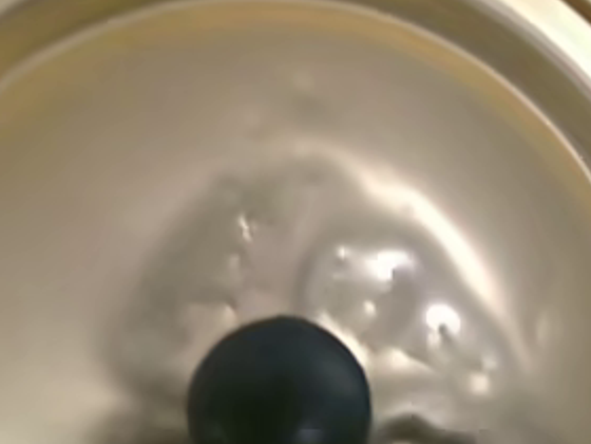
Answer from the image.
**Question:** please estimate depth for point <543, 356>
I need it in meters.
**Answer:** 0.132

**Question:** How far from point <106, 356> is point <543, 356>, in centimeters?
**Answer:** 7.0

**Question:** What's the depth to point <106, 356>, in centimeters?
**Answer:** 13.1

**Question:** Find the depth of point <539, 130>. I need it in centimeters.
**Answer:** 14.2

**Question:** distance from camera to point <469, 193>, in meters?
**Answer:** 0.137

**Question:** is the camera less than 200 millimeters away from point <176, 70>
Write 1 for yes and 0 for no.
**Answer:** 1

